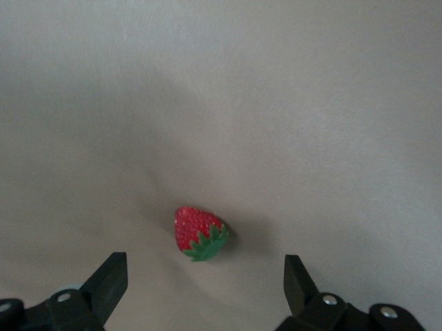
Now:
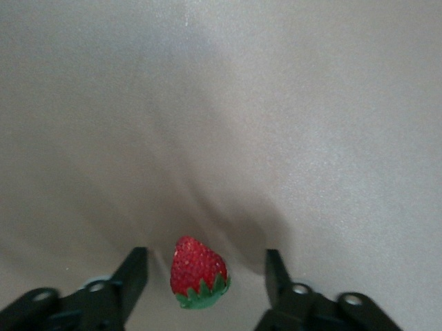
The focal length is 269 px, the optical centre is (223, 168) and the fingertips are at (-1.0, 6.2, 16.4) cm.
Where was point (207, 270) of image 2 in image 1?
[202, 224]
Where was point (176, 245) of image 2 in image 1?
[175, 215]
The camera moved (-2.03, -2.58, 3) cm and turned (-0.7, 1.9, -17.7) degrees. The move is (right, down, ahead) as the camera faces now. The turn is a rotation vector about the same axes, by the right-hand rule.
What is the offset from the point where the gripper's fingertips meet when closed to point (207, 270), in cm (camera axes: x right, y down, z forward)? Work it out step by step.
Same point in image 1: (202, 224)
Lens distortion: small
Corrected for the turn = (202, 224) rotated by (0.7, -1.9, 17.7) degrees = (178, 210)
Parallax in y = 210 - 270 = -60 px
Pixels from centre = 210 - 168 = 42 px
Depth = (focal length · move down - pixels from centre · move ahead) / parallax = (269 · (-2.58) - 42 · 3) / (-60) = (-694.02 - 126) / (-60) = -820.02 / (-60) = 13.7 cm
Right of the camera = (x - centre x) · depth / focal length = (207 - 223) · 13.7 / 269 = -0.8 cm
Down from the camera = (y - centre y) · depth / focal length = (270 - 168) · 13.7 / 269 = 5.2 cm
From the fingertips = (right, down, depth) - fingertips = (-0.8, 5.2, 13.7) - (-1.0, 6.2, 16.4) = (0.2, -1.0, -2.7) cm
Would the fingertips close on that exact spot? maybe
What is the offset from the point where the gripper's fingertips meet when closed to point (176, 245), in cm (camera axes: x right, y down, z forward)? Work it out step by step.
Same point in image 1: (175, 215)
Lens distortion: small
Corrected for the turn = (175, 215) rotated by (0.7, -1.9, 17.7) degrees = (154, 194)
Parallax in y = 194 - 245 = -51 px
Pixels from centre = 194 - 168 = 26 px
Depth = (focal length · move down - pixels from centre · move ahead) / parallax = (269 · (-2.58) - 26 · 3) / (-51) = (-694.02 - 78) / (-51) = -772.02 / (-51) = 15.1 cm
Right of the camera = (x - centre x) · depth / focal length = (176 - 223) · 15.1 / 269 = -2.6 cm
Down from the camera = (y - centre y) · depth / focal length = (245 - 168) · 15.1 / 269 = 4.3 cm
From the fingertips = (right, down, depth) - fingertips = (-2.6, 4.3, 15.1) - (-1.0, 6.2, 16.4) = (-1.6, -1.9, -1.3) cm
Would the fingertips close on that exact spot? no
